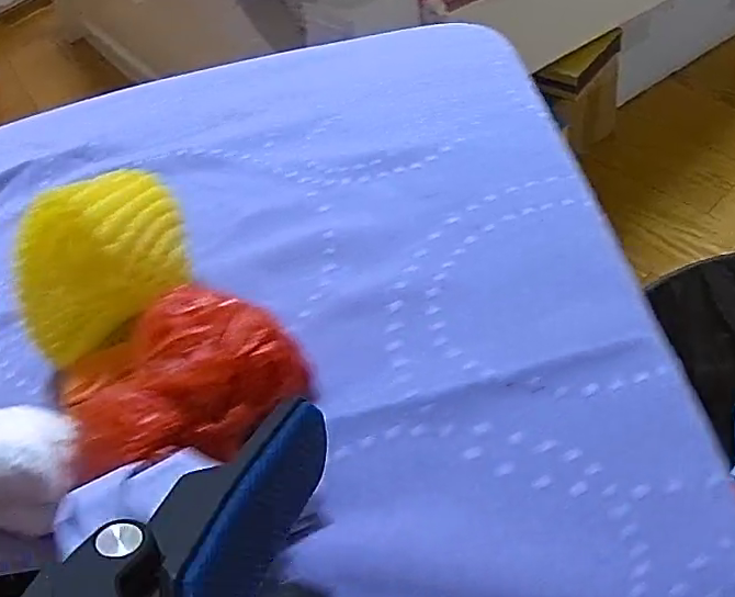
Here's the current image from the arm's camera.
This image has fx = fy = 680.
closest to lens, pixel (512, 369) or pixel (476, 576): pixel (476, 576)
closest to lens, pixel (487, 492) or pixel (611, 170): pixel (487, 492)
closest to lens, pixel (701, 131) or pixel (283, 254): pixel (283, 254)
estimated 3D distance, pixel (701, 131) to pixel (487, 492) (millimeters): 1271
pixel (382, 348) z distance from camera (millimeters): 221
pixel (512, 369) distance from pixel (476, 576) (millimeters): 68
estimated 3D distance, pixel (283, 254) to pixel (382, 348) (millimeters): 64
